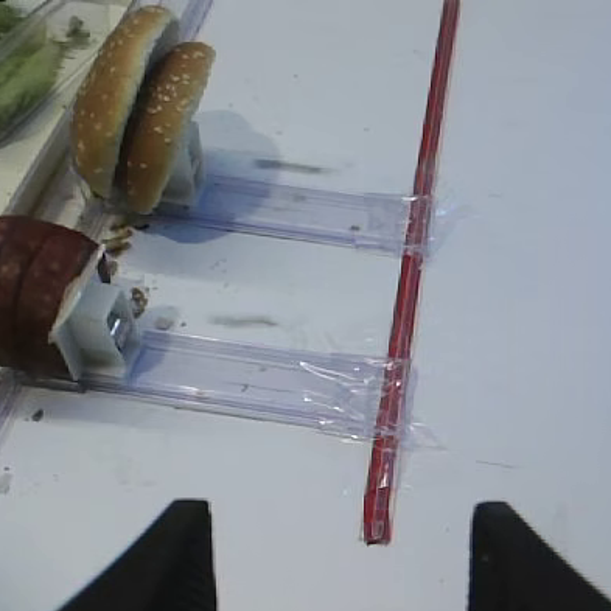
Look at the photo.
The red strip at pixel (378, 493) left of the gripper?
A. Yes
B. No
B. No

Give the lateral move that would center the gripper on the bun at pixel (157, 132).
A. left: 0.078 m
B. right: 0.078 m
A. left: 0.078 m

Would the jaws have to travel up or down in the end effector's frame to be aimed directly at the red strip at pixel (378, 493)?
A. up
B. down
B. down

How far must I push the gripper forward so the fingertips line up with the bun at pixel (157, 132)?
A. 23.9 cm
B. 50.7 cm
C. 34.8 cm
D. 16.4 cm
A. 23.9 cm

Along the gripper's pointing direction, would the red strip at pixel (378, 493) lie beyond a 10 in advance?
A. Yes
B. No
B. No

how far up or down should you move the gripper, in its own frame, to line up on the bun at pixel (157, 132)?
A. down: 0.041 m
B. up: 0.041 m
B. up: 0.041 m

